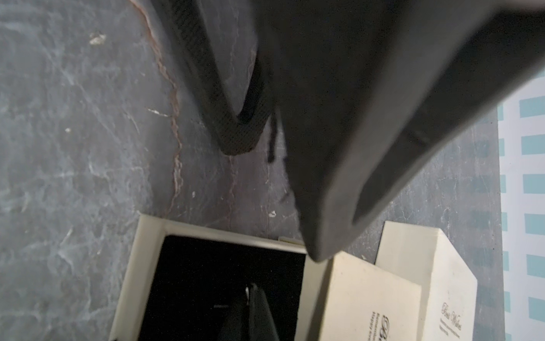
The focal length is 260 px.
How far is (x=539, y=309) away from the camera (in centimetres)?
45.6

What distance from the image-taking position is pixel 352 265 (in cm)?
11.8

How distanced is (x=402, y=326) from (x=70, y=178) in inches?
6.50

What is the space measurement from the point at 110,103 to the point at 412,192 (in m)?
0.248

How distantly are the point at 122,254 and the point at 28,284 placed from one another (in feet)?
0.085

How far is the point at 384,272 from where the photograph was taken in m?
0.134

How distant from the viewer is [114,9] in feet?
0.289

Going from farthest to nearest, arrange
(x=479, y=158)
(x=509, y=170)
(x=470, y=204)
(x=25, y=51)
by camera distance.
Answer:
(x=509, y=170), (x=479, y=158), (x=470, y=204), (x=25, y=51)

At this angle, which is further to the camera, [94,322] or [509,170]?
[509,170]

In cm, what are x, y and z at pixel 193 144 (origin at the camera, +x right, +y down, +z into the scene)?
(-3.4, -1.1, 10.7)

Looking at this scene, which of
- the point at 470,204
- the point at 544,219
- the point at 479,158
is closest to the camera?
the point at 470,204

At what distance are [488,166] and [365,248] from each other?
0.360 metres

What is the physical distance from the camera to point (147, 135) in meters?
0.094

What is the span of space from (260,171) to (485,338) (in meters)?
0.429

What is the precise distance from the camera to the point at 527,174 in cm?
48.5

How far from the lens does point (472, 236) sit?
36.4 cm

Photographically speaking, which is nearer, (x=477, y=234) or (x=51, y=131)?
(x=51, y=131)

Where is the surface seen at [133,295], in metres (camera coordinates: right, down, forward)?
(-0.045, 0.038, 0.079)

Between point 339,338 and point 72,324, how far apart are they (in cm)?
9.8

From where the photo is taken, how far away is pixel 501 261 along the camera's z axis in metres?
0.454

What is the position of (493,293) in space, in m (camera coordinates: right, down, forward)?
(0.315, 0.166, 0.414)

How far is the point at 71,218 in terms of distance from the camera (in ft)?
0.251
